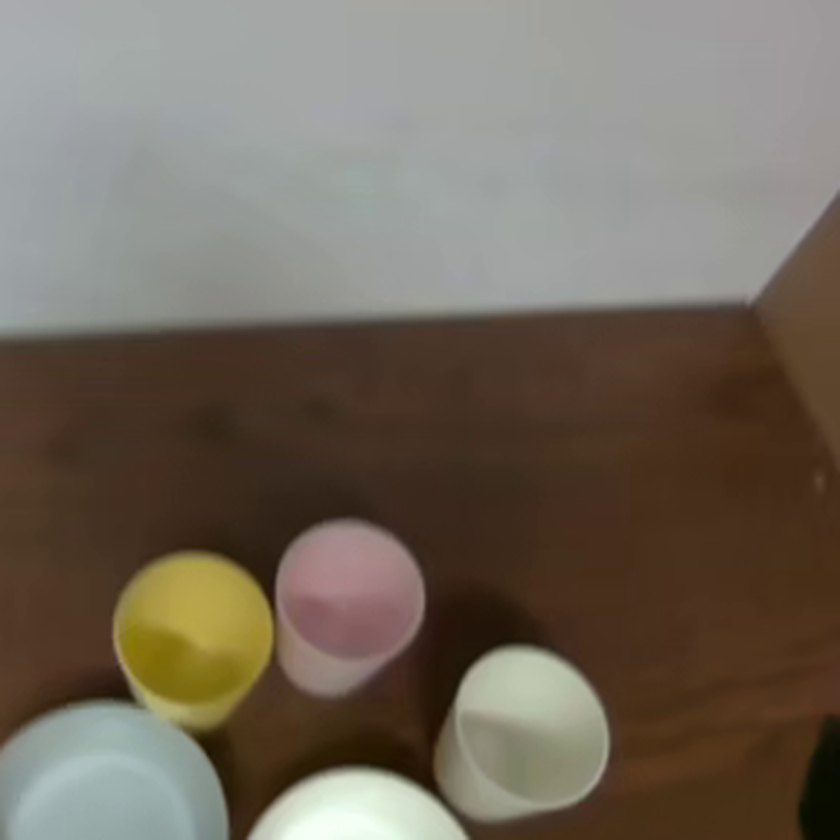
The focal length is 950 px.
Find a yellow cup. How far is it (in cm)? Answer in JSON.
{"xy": [193, 614], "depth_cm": 48.6}
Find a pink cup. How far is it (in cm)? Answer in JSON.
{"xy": [350, 576], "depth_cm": 50.2}
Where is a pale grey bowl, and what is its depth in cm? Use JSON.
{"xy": [97, 818], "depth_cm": 47.3}
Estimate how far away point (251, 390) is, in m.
0.637
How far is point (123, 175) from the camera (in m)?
0.536
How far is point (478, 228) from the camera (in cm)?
63.4
